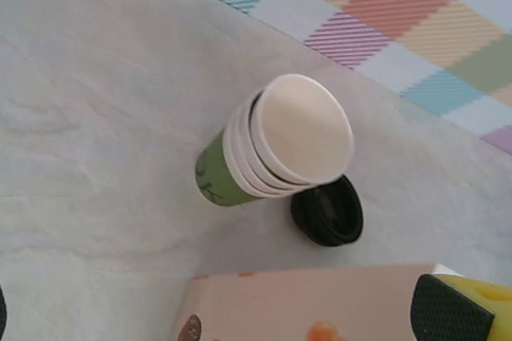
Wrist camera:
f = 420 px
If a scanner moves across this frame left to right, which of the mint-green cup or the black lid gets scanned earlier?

the mint-green cup

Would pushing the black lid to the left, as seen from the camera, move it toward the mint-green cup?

yes

